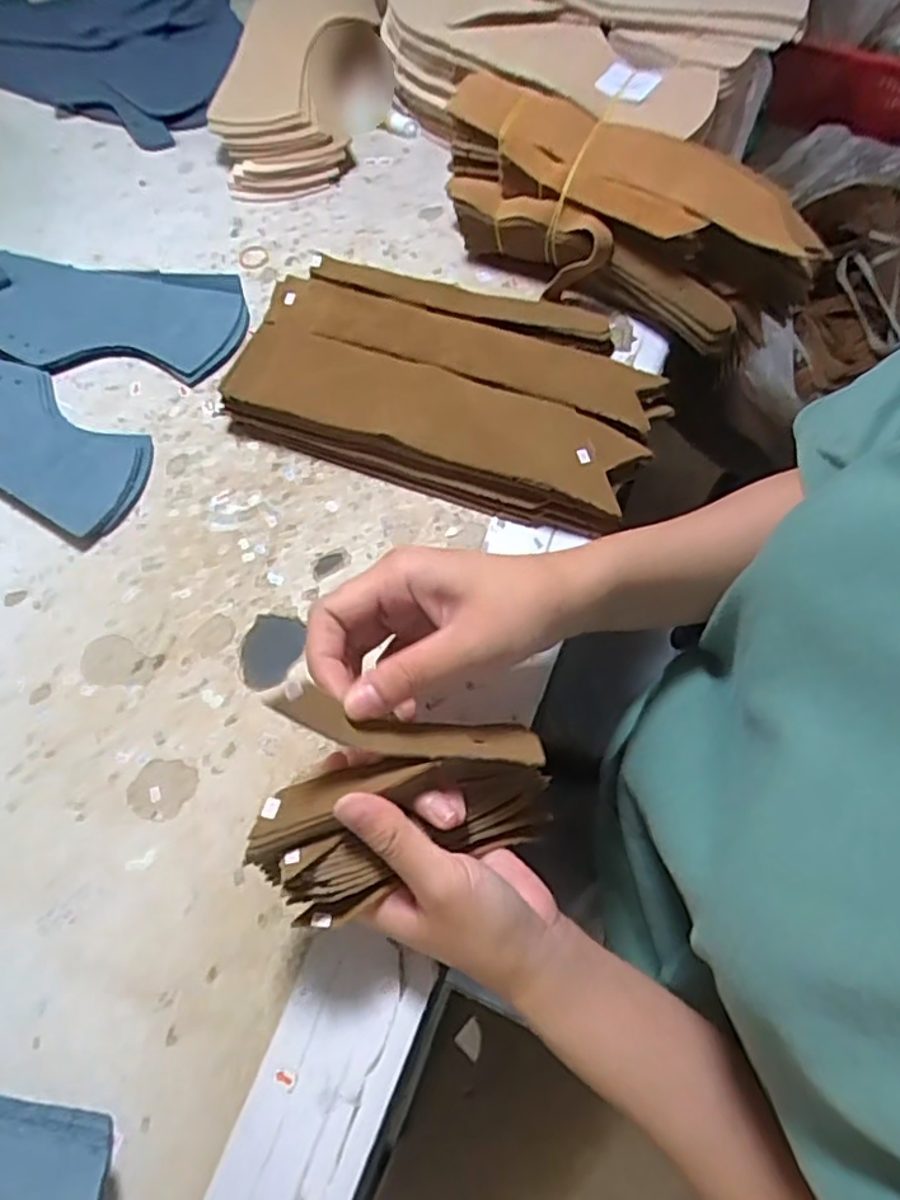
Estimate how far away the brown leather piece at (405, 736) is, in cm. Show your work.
Endpoints: (263, 700), (545, 762)
True size ≈ 11.6 cm
Size in the image = √((545 - 263)² + (762 - 700)²) = 289 px
Focal length ≈ 730 px
Distance from the camera = focal length × true size / size in the image = 730 × 11.6 / 289 = 29.3 cm
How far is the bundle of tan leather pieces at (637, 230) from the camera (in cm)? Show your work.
Endpoints: (449, 115), (827, 254)
True size ≈ 24.9 cm
Size in the image = √((827 - 449)² + (254 - 115)²) = 403 px
Distance from the camera = focal length × true size / size in the image = 730 × 24.9 / 403 = 45.1 cm
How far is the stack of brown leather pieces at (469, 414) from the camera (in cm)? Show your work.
Endpoints: (255, 331), (649, 457)
True size ≈ 25.4 cm
Size in the image = √((649 - 255)² + (457 - 331)²) = 414 px
Distance from the camera = focal length × true size / size in the image = 730 × 25.4 / 414 = 44.8 cm
